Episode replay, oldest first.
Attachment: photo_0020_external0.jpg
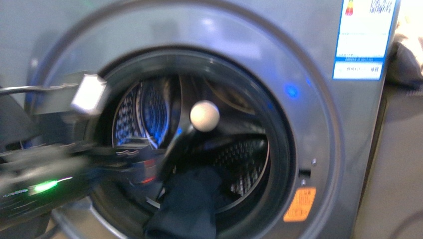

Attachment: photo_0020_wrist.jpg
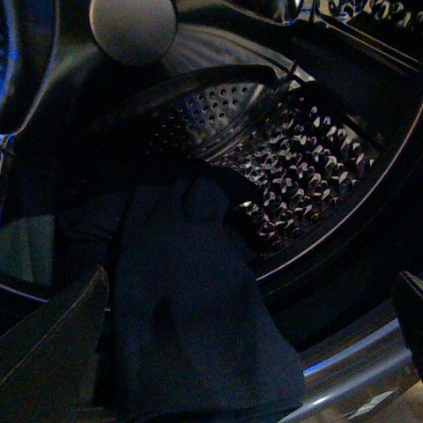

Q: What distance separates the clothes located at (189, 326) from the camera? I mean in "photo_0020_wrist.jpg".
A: 25.3 cm
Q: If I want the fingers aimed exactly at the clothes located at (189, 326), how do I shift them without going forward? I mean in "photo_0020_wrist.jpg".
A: left 2.8 cm; down 12.8 cm
